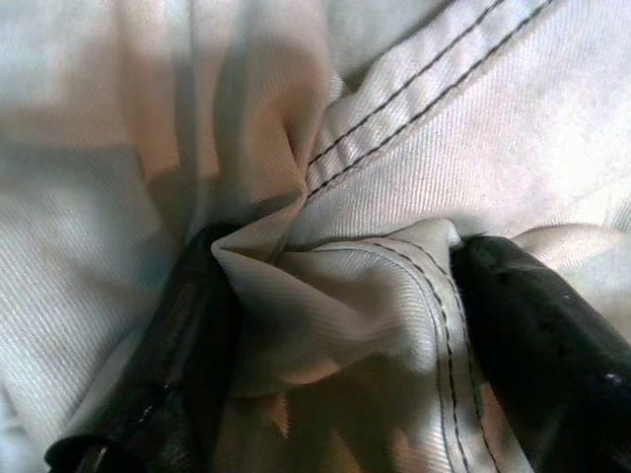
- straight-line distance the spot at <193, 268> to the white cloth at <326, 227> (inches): 1.1
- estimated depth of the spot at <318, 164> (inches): 3.4
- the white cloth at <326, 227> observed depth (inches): 3.4
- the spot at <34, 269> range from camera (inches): 2.7
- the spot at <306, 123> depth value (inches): 3.3
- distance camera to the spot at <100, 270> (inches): 2.9
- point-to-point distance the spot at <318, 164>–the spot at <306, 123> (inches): 0.3
